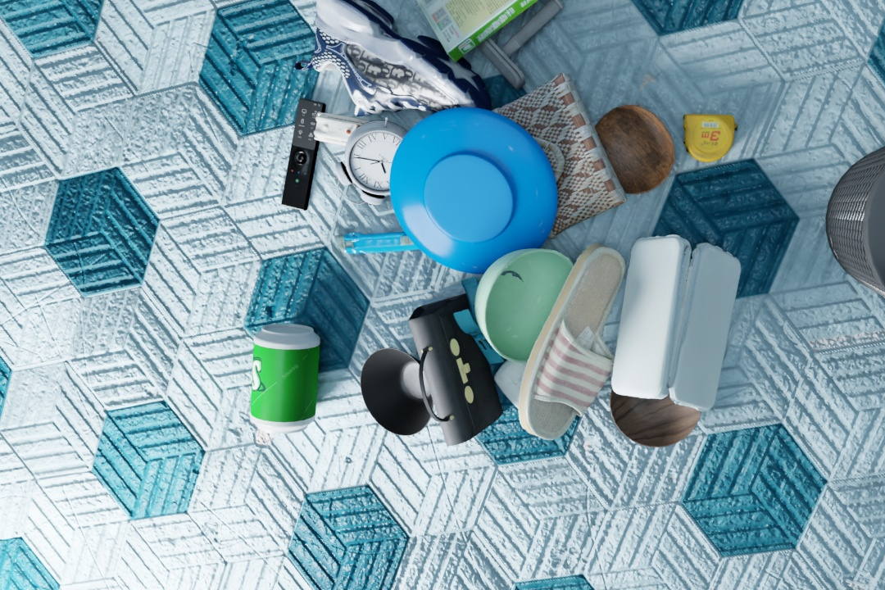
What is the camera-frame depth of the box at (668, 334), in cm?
96.3
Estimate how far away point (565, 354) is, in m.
0.94
